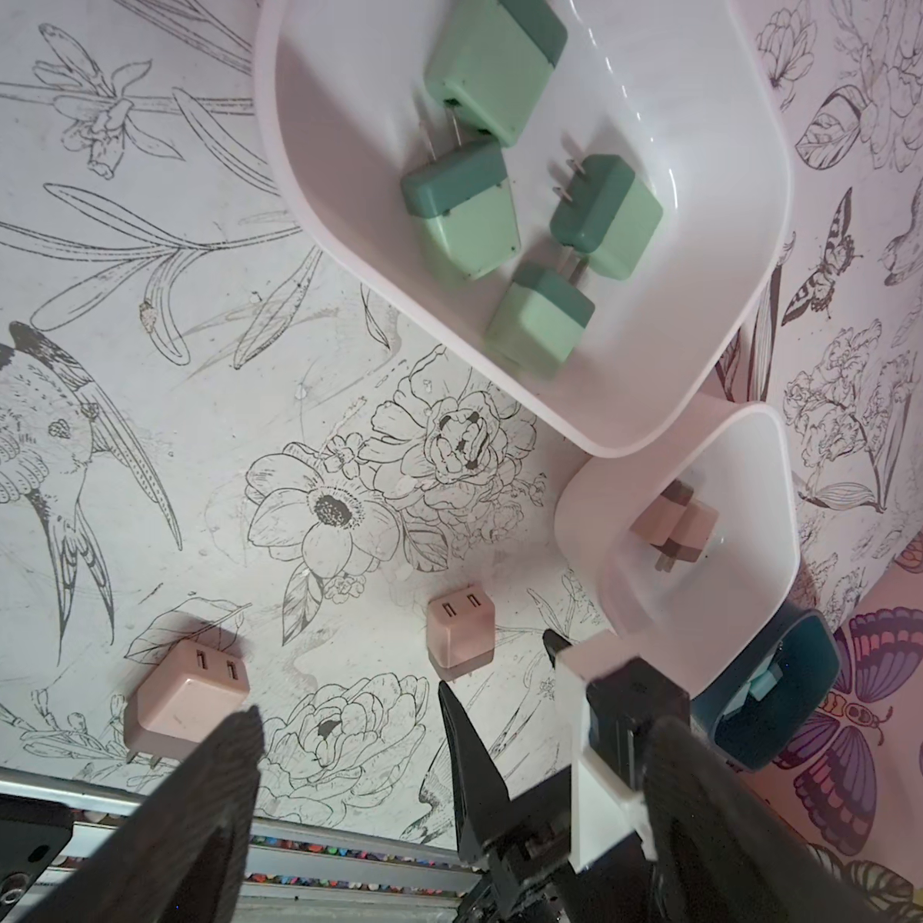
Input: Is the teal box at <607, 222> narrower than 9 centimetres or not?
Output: Yep.
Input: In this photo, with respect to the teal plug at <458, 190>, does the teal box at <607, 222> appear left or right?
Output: Right.
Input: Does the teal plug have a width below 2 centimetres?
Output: Nope.
